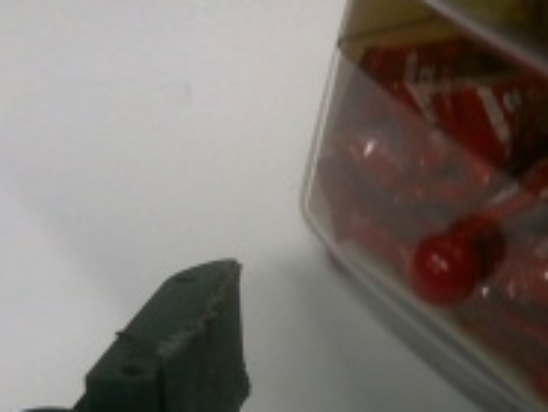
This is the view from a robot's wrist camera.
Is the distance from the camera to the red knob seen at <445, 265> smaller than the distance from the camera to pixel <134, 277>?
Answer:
yes
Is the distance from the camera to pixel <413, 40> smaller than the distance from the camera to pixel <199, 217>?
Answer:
yes
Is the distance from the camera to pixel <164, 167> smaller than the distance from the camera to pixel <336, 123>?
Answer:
no
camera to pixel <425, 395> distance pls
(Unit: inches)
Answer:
approx. 7.4 in
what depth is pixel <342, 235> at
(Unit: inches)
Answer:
approx. 7.7 in
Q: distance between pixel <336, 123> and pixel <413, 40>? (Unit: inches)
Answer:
approx. 1.2 in
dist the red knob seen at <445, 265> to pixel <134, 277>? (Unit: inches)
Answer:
approx. 4.2 in
